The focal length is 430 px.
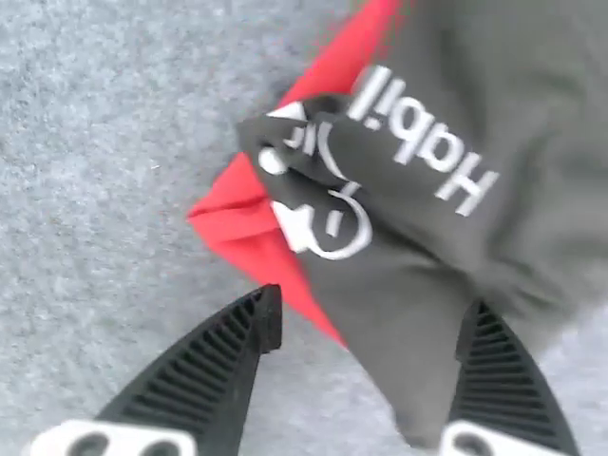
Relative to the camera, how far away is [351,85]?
0.605 ft

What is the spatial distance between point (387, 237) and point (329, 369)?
92mm

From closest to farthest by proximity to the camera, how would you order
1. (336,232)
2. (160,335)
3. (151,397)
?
(151,397)
(336,232)
(160,335)

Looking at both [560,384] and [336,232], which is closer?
[336,232]

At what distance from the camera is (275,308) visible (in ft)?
0.416

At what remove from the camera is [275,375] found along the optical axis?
227mm

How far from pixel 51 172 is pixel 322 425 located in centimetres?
18.6

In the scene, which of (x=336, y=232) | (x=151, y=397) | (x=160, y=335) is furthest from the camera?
(x=160, y=335)

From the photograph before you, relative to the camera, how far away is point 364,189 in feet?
0.565

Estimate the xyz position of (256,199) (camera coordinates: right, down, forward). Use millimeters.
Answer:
(-25, -13, 189)

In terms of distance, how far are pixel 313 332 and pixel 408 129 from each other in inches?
4.59

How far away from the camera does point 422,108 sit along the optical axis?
0.532 ft

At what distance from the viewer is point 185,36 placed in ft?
0.631

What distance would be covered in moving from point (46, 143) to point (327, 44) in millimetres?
136

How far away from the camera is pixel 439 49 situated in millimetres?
162

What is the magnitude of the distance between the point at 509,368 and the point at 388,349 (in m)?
0.090

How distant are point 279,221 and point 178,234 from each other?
59 millimetres

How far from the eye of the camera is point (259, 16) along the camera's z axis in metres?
0.193

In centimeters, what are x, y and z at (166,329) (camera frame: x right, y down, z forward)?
(-7.4, 5.1, 21.8)

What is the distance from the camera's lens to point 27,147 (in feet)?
0.641

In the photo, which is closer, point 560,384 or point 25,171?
point 25,171

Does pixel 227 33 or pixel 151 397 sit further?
pixel 227 33

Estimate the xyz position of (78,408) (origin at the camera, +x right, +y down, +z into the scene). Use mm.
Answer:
(-122, 93, 223)
